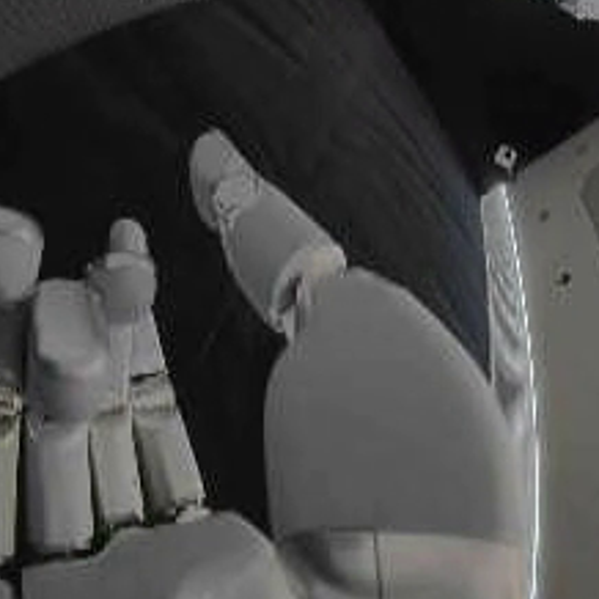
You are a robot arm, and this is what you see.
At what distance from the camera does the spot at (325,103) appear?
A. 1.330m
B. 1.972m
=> A
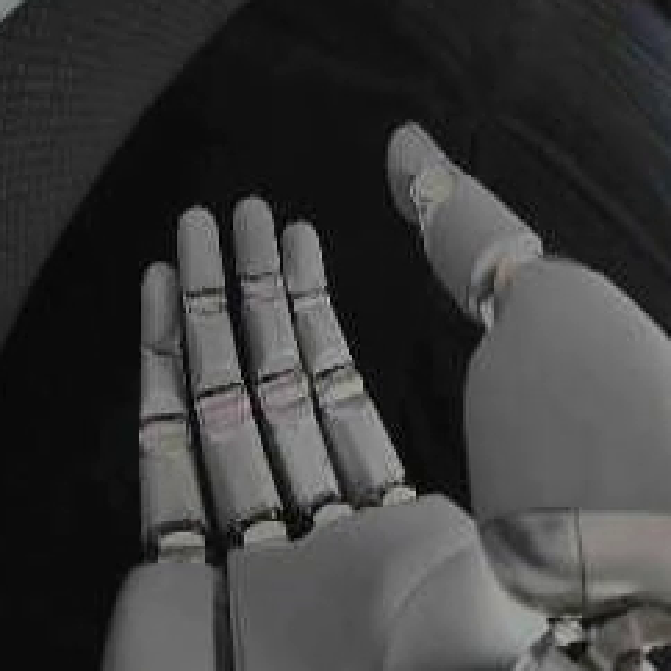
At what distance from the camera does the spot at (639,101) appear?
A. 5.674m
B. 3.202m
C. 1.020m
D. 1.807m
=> C
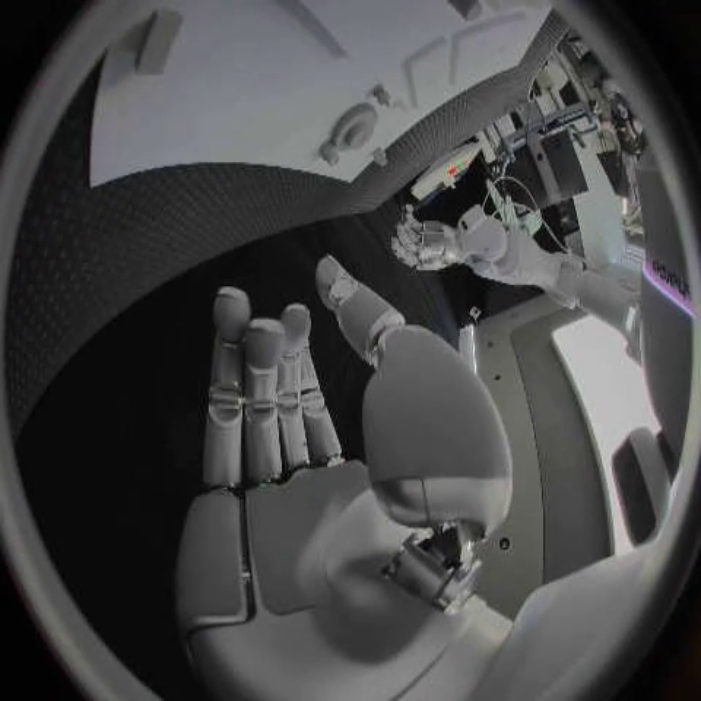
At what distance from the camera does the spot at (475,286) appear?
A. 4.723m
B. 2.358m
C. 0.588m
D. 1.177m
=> B
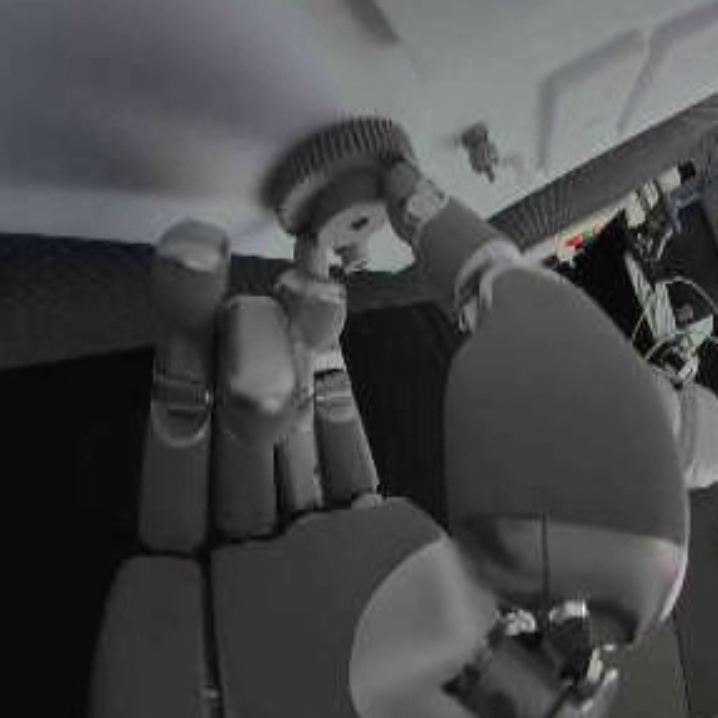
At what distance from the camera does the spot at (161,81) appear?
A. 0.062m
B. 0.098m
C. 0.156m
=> A
